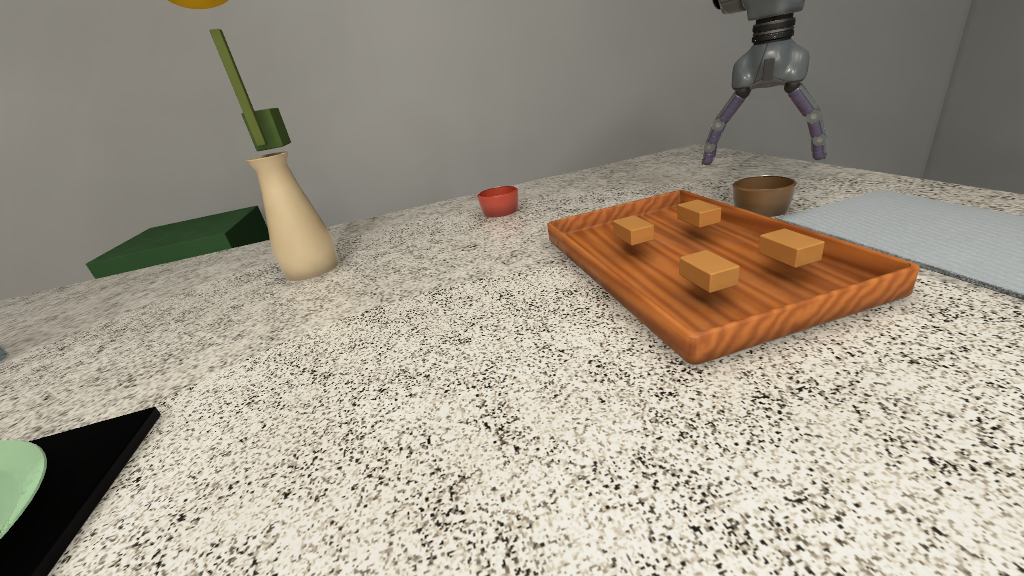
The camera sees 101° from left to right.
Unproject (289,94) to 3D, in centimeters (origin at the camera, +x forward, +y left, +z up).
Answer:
(150.2, 79.2, 68.9)

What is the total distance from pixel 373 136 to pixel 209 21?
587mm

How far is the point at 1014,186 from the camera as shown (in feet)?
6.914

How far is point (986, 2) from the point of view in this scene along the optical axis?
2036 mm

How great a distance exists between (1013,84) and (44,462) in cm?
347.4

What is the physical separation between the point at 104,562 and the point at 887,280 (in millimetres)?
805

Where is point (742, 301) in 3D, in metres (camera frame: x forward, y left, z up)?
(0.529, -0.289, -0.017)

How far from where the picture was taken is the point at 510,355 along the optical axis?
51.9 cm

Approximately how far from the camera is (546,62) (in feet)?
5.523

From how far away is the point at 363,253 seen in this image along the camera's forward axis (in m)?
0.955

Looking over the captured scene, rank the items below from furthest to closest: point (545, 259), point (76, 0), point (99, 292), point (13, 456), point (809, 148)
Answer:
point (809, 148), point (76, 0), point (99, 292), point (545, 259), point (13, 456)

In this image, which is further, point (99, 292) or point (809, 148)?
point (809, 148)

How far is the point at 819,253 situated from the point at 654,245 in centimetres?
24.6

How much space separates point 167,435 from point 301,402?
15.2 centimetres

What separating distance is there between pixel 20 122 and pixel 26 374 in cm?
122.2

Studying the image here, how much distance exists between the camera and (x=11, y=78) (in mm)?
1299

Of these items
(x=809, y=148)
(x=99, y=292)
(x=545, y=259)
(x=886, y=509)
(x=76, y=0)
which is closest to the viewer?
(x=886, y=509)

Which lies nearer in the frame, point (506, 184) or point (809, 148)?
point (506, 184)

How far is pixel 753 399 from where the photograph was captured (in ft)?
1.300

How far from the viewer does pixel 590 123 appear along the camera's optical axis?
1828 mm

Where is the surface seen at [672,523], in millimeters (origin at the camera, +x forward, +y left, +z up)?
(305, -116, -171)

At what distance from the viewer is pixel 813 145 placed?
715mm

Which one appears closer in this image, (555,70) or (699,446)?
(699,446)
